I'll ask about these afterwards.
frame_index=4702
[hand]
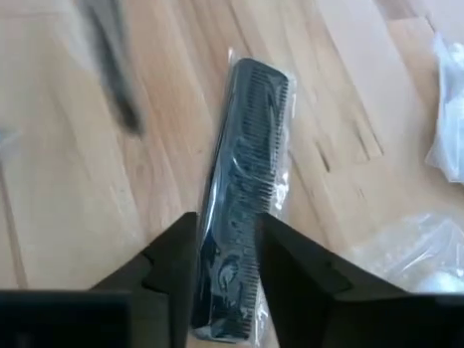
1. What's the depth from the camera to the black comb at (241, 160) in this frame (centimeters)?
Depth: 14.5cm.
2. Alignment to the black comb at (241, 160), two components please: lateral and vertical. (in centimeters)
1.0cm right and 0.9cm up to line up with the black comb at (241, 160).
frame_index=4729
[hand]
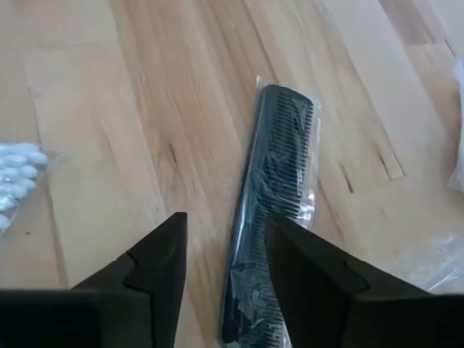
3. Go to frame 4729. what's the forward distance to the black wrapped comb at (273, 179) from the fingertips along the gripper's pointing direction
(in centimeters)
Roughly 4.6cm.
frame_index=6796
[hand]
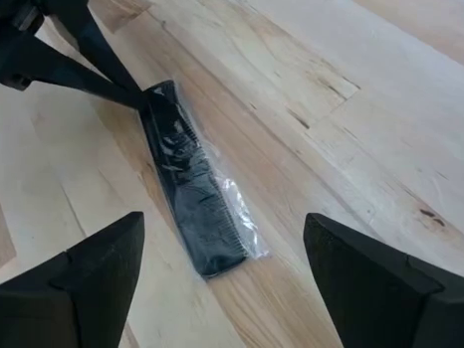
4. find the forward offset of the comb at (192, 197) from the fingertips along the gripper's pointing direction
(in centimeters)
6.6cm more.
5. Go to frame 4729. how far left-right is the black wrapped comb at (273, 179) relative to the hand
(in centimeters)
Maybe 2.6cm right.
